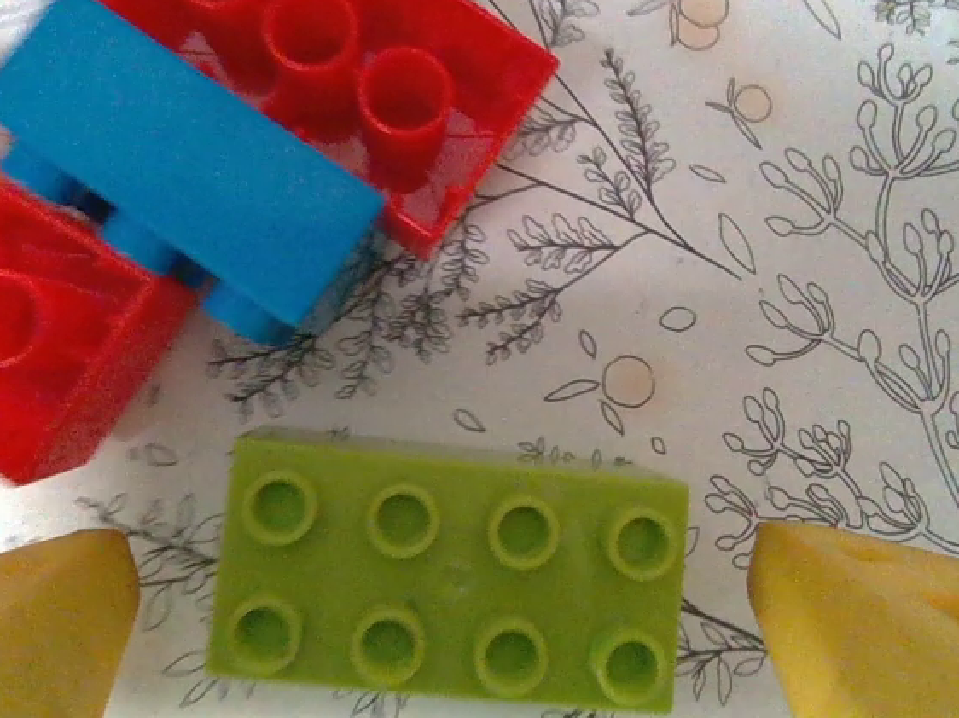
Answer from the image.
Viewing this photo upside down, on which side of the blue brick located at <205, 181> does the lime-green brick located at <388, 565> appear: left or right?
left
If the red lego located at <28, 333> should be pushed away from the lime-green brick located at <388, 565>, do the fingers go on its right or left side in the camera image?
right
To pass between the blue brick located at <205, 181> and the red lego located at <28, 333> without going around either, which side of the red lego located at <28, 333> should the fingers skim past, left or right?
right
